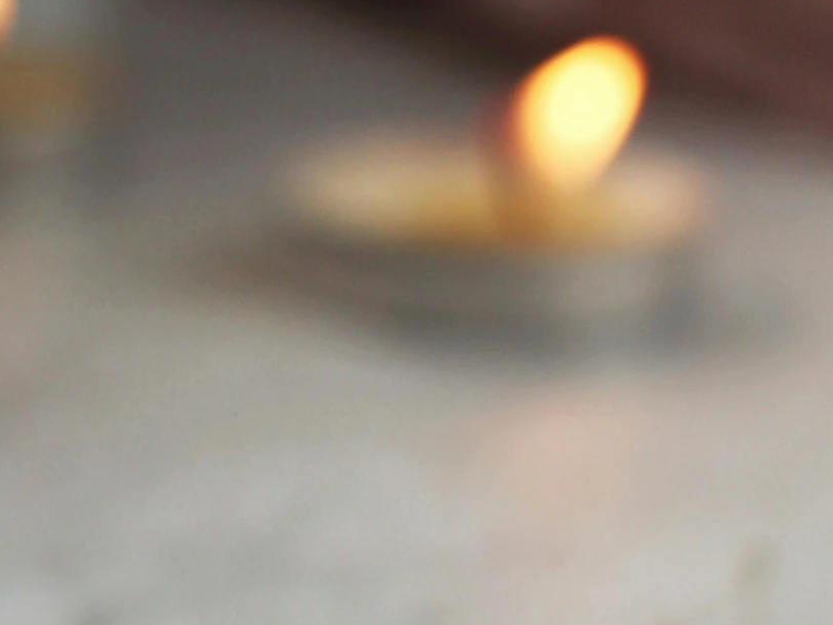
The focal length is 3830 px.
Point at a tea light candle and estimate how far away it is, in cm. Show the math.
Pixel: (512, 211)
Endpoints: (291, 225), (704, 191)
Apparent span = sqrt((704 - 291)^2 + (225 - 191)^2) = 414 px
Real span: about 3.7 cm
Depth = focal length * real span / apparent span = 3830 * 3.7 / 414 = 34.2 cm
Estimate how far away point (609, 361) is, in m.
0.329
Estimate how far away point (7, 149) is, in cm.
38.7
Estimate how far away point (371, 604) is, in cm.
27.6
